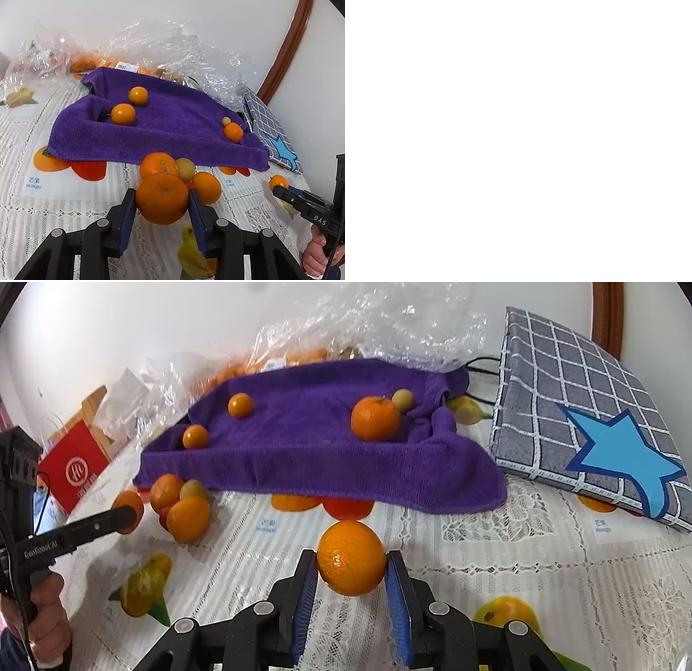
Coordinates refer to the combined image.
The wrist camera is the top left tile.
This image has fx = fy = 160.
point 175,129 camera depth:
25.9 centimetres
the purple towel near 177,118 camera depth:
28.8 centimetres
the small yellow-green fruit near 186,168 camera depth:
17.3 centimetres
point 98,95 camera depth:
21.0 centimetres
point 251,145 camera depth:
31.4 centimetres
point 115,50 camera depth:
34.7 centimetres
